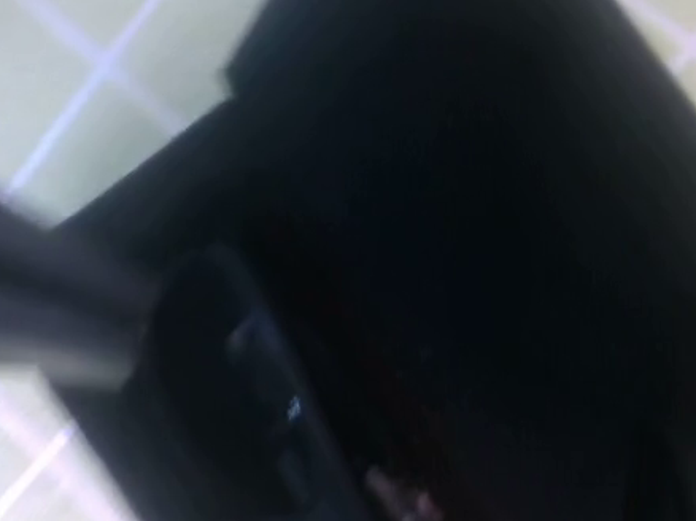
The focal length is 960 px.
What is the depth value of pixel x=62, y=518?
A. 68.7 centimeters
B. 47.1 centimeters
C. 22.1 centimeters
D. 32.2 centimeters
C.

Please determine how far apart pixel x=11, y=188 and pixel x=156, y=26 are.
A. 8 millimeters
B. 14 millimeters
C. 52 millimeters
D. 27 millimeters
C.

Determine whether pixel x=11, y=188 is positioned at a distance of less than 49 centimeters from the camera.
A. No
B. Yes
B.

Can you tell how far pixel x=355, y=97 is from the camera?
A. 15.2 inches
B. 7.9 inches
B.

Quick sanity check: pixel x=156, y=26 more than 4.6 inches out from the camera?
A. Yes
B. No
A.

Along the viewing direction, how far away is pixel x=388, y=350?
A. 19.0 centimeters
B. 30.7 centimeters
A.

